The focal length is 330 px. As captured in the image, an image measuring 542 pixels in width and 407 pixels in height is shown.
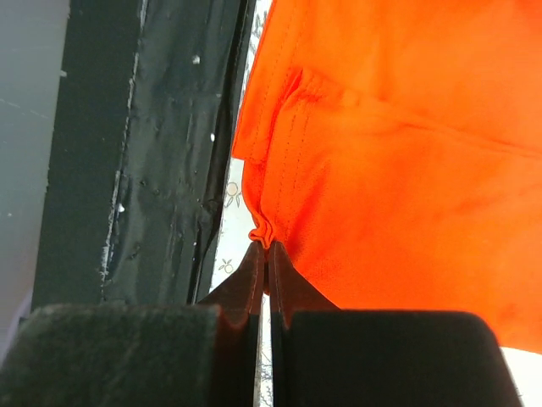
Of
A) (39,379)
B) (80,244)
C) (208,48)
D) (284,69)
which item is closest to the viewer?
(39,379)

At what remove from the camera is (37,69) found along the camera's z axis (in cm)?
23.2

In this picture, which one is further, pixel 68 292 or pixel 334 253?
pixel 68 292

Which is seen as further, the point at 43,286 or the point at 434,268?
the point at 43,286

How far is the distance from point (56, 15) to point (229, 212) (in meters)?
0.183

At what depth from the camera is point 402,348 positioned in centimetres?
3.1

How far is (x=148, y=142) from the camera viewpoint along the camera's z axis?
223mm

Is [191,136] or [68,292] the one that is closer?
[191,136]

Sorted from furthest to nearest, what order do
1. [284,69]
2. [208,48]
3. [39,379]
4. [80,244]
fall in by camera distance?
1. [80,244]
2. [208,48]
3. [284,69]
4. [39,379]

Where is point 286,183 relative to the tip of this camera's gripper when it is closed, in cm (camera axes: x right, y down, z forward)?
(0.9, -3.1, 2.2)

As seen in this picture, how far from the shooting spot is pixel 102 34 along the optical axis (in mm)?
222

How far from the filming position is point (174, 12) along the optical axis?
214mm

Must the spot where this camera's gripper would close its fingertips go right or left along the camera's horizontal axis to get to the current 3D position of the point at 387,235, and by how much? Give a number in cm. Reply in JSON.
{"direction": "right", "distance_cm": 6.7}

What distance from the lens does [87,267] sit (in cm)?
23.5

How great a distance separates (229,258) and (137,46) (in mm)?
153

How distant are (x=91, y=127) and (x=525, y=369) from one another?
31.4cm

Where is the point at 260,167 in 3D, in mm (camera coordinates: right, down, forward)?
(-6, -20, 172)

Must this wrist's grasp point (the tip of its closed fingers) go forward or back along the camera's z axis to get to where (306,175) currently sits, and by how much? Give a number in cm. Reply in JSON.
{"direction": "forward", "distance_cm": 2.5}

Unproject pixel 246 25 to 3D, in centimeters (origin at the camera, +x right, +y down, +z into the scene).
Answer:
(-1.6, -11.4, 20.7)

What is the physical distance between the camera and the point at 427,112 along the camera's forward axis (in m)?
0.181

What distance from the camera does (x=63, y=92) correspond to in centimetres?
23.0

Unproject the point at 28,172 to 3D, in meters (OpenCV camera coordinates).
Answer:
(-0.176, -0.025, 0.238)

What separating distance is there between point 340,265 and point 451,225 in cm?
6.7

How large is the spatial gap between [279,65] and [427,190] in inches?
4.13

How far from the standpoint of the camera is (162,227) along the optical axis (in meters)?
0.225

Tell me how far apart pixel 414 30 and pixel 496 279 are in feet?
0.476

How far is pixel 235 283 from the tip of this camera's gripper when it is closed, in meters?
0.055
